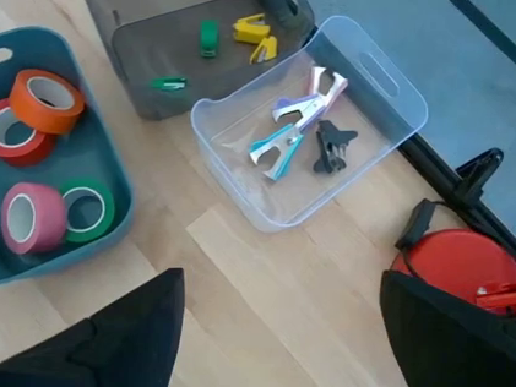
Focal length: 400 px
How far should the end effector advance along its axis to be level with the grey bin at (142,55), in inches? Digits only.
14.9
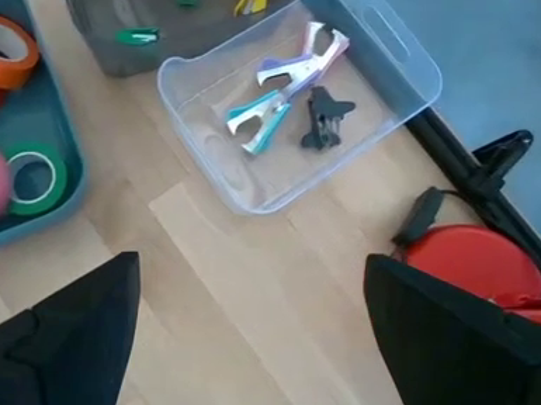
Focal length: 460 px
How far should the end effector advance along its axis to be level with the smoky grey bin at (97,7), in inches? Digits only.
14.5
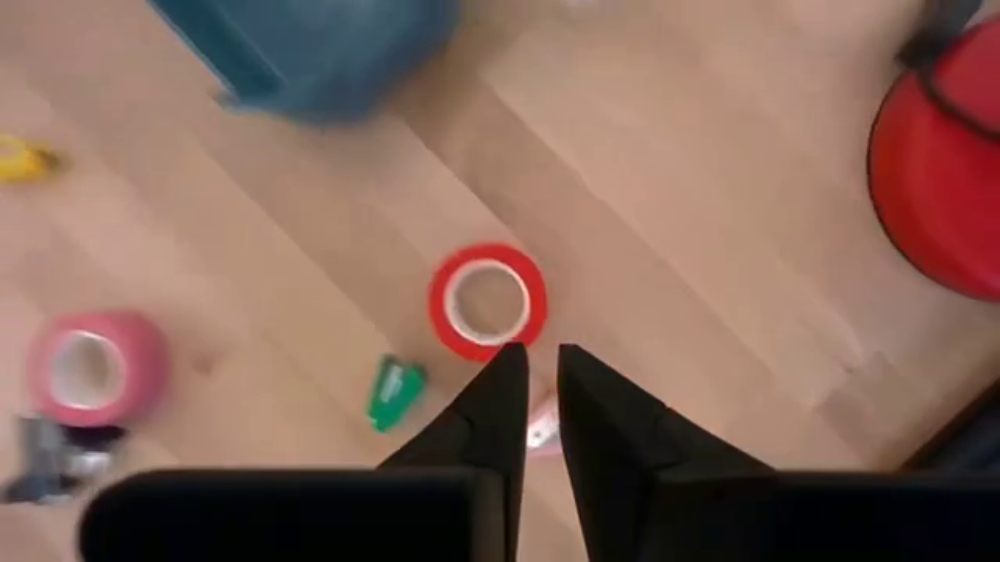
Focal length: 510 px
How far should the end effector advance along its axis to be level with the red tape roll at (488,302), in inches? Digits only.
6.6
